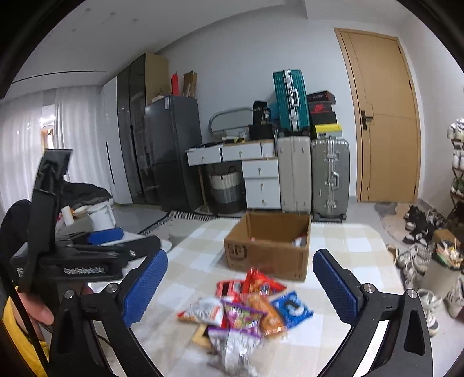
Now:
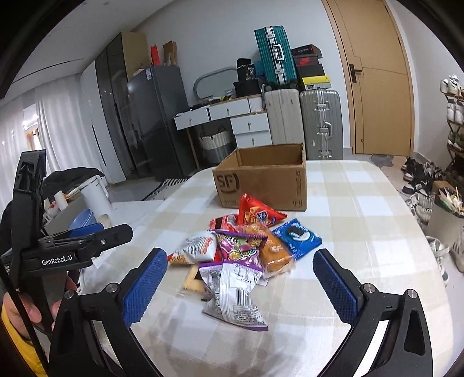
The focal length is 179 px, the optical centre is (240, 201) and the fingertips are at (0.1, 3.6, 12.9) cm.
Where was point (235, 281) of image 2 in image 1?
[238, 347]
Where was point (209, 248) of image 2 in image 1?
[217, 316]
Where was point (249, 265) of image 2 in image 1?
[250, 333]
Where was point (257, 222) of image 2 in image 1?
[260, 293]
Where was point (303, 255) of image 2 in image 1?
[296, 325]
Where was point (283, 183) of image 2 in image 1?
[287, 259]
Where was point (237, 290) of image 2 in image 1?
[239, 355]
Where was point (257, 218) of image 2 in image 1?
[260, 289]
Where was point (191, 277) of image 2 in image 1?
[199, 334]
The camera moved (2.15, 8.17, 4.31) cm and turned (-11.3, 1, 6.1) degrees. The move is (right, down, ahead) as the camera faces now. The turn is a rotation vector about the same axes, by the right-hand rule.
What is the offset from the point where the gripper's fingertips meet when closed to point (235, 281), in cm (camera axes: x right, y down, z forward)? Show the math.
In image 1: (238, 347)
Lens distortion: too large to triangulate
Depth by eye ≈ 20.8 cm
Right of the camera ≈ -0.6 cm
Down from the camera ≈ 10.0 cm
From the fingertips = (right, down, depth) - fingertips = (-0.6, 10.0, 20.8) - (0.1, 3.6, 12.9) = (-0.7, 6.4, 7.9) cm
Between the fingers? no
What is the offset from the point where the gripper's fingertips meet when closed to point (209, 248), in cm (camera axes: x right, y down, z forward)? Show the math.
In image 1: (217, 316)
Lens distortion: too large to triangulate
Depth by eye ≈ 27.4 cm
Right of the camera ≈ -4.8 cm
Down from the camera ≈ 7.5 cm
From the fingertips = (right, down, depth) - fingertips = (-4.8, 7.5, 27.4) - (0.1, 3.6, 12.9) = (-4.9, 3.9, 14.5) cm
Between the fingers? no
